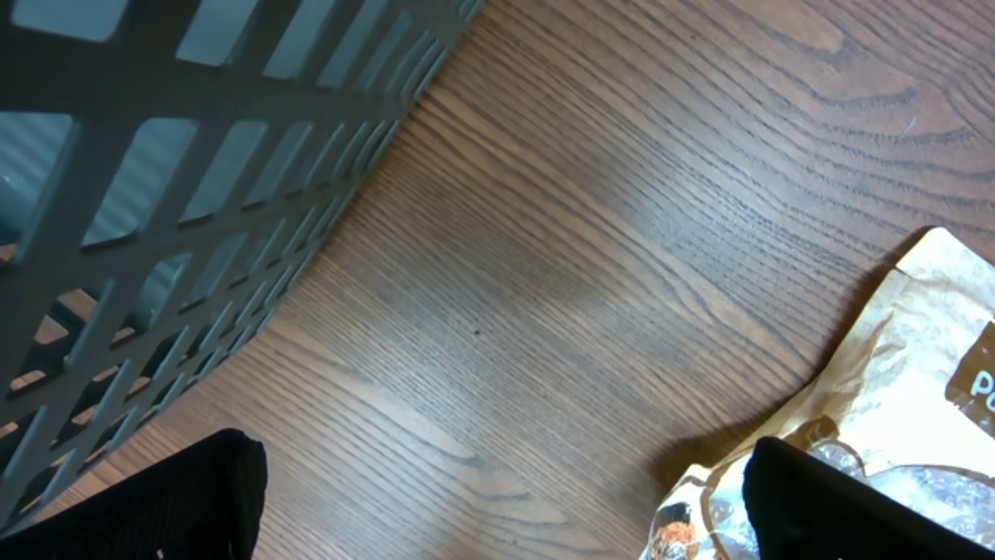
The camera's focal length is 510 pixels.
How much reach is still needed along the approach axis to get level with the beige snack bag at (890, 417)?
11.0 centimetres along the approach axis.
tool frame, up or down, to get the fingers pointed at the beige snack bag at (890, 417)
The gripper should go down.
